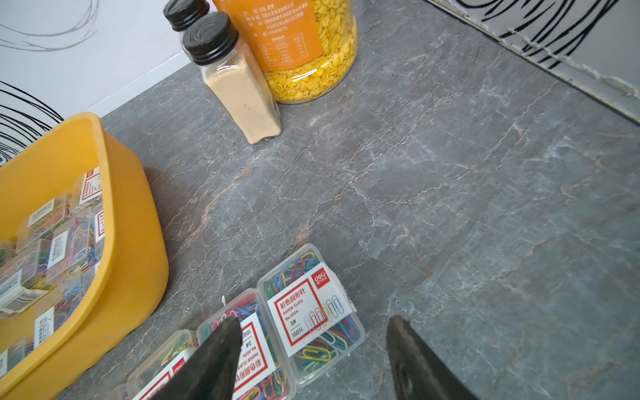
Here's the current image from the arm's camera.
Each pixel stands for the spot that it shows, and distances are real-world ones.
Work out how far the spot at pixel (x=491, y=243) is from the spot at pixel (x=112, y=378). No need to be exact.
322 mm
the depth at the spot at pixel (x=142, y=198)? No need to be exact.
226 mm
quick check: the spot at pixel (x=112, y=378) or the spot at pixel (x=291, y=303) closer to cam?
the spot at pixel (x=291, y=303)
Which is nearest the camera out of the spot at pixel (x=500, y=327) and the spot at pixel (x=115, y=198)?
the spot at pixel (x=500, y=327)
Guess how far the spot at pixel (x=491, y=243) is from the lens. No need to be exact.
156 mm
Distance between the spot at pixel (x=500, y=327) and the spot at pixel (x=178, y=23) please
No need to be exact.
346 mm
